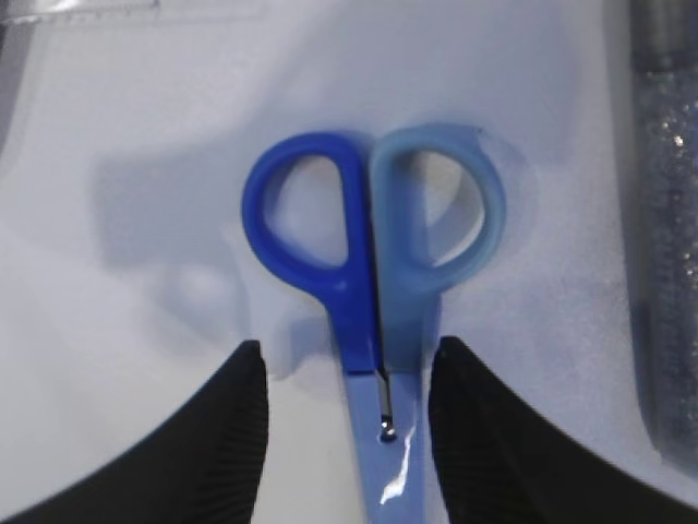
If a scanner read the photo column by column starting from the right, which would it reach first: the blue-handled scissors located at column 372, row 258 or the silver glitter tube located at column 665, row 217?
the silver glitter tube
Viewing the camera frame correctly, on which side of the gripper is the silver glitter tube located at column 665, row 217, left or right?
right
